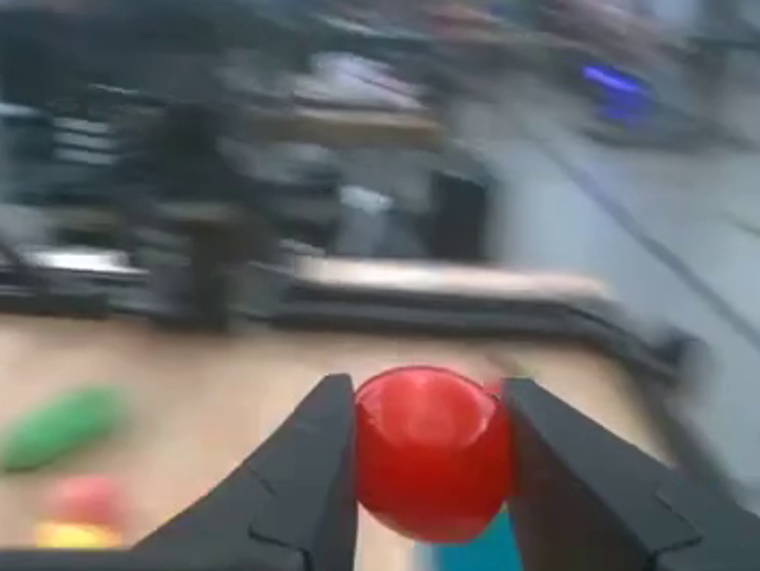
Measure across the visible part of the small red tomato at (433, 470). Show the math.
Actual size ≈ 2.4 cm
Edge pixels: (433, 368), (433, 542)
Size in pixels = 542 - 368 = 174 px
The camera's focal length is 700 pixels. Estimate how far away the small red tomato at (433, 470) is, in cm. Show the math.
Depth = focal length × actual size / size in pixels = 700 × 2.4 / 174 = 9.7 cm
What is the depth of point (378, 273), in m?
0.735
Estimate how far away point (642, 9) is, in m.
4.452
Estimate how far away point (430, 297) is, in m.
0.670
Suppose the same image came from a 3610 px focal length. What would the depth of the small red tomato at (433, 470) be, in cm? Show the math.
Depth = focal length × actual size / size in pixels = 3610 × 2.4 / 174 = 49.8 cm
